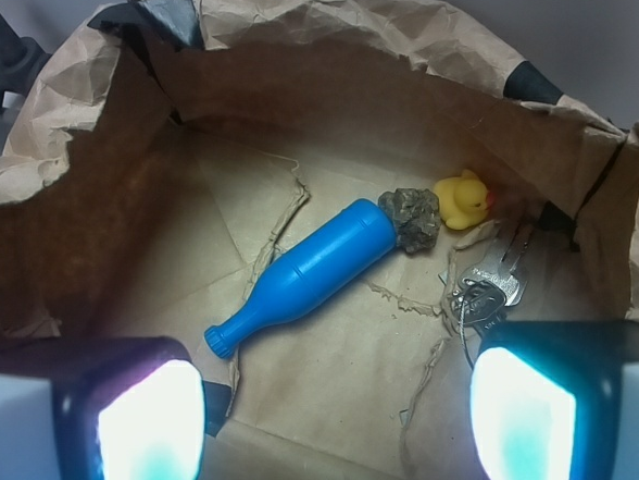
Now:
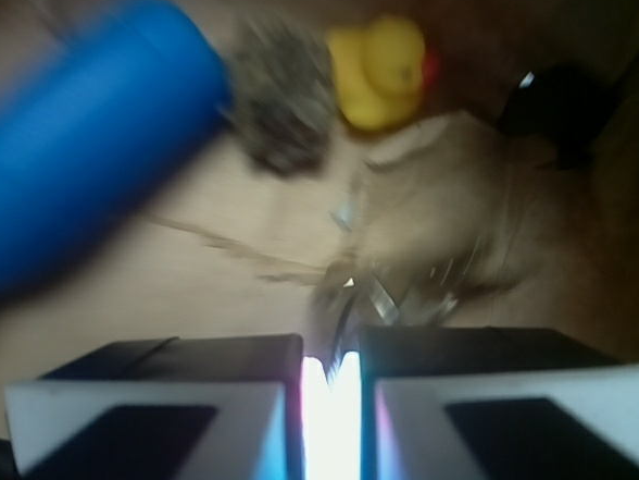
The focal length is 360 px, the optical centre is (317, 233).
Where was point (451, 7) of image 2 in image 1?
[503, 164]
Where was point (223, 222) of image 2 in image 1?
[381, 279]
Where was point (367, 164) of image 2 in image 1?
[455, 249]
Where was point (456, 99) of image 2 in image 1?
[510, 211]
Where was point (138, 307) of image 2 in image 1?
[341, 320]
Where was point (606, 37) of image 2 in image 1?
[567, 203]
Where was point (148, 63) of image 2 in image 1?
[358, 213]
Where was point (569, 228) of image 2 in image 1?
[579, 286]
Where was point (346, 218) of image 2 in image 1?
[445, 278]
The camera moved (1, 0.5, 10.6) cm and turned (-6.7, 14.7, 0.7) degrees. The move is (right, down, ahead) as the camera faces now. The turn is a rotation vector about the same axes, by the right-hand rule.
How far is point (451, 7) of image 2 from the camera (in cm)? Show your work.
In image 1: (503, 164)
Lens distortion: too large to triangulate
Depth by eye ≈ 10.2 cm
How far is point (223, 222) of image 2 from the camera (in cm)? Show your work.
In image 1: (381, 279)
Lens distortion: small
With the camera's turn undone = (381, 279) rotated by (6.7, -14.7, -0.7) degrees = (288, 236)
Disparity in x = 288 - 223 = 65 px
Pixels from centre = 288 - 317 = -29 px
Depth = (focal length × move right - pixels from centre × move ahead) / disparity = (360 × 1 - (-29) × 10.6) / 65 = (360 - (-307.4)) / 65 = 667.4 / 65 = 10.3 cm
